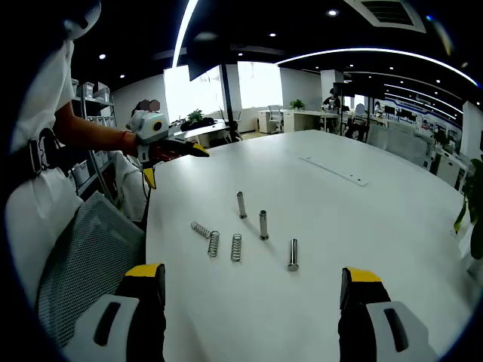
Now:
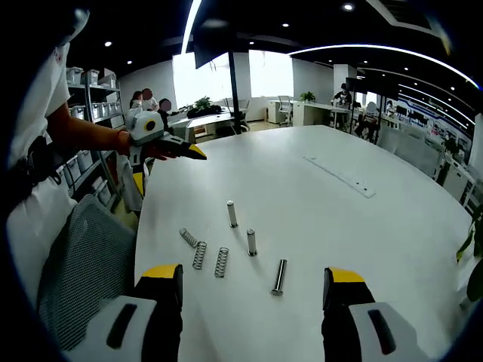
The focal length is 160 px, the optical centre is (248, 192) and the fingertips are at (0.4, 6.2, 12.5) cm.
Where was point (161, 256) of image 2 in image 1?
[173, 249]
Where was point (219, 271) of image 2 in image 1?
[235, 256]
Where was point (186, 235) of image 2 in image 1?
[197, 228]
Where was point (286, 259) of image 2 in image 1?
[296, 238]
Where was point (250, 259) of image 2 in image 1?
[262, 242]
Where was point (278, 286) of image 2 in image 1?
[292, 261]
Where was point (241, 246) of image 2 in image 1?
[252, 233]
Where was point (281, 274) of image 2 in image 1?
[294, 251]
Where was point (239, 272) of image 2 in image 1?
[254, 255]
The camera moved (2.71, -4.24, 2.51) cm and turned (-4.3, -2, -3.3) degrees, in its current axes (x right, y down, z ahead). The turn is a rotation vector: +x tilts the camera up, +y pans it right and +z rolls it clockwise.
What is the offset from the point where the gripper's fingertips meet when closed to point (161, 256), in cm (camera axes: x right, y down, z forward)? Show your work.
Match in image 1: (173, 249)
Lens distortion: too large to triangulate
Depth by eye ≈ 25.5 cm
Right of the camera ≈ -16.4 cm
Down from the camera ≈ 12.2 cm
Offset = (right, down, depth) - fingertips = (-16.4, 12.2, 25.5) - (0.4, 6.2, 12.5) = (-16.8, 6.0, 13.0) cm
Would the fingertips close on that exact spot? no
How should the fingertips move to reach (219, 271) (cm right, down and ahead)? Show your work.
Match in image 1: (235, 256)
Lens distortion: too large to triangulate
Depth by eye ≈ 23.2 cm
Right of the camera ≈ -4.6 cm
Down from the camera ≈ 12.7 cm
Offset = (right, down, depth) - fingertips = (-4.6, 12.7, 23.2) - (0.4, 6.2, 12.5) = (-5.0, 6.5, 10.7) cm
Would the fingertips close on that exact spot? no
